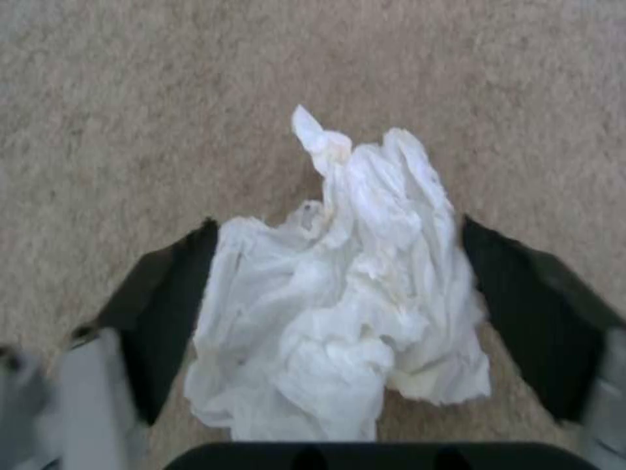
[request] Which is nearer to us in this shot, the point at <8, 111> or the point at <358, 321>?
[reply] the point at <358, 321>
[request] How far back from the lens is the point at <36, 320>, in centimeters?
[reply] 14.4cm
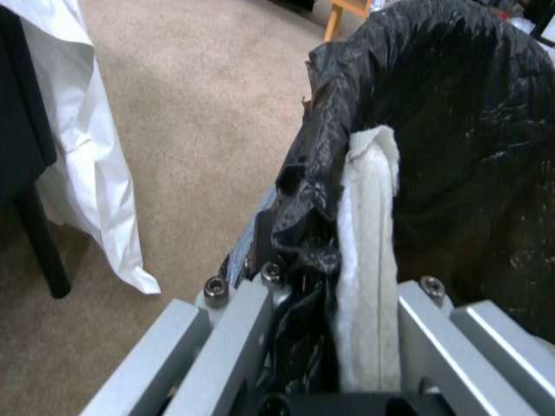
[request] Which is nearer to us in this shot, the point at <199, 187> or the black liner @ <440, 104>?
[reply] the black liner @ <440, 104>
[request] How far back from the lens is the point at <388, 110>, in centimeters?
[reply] 15.2cm
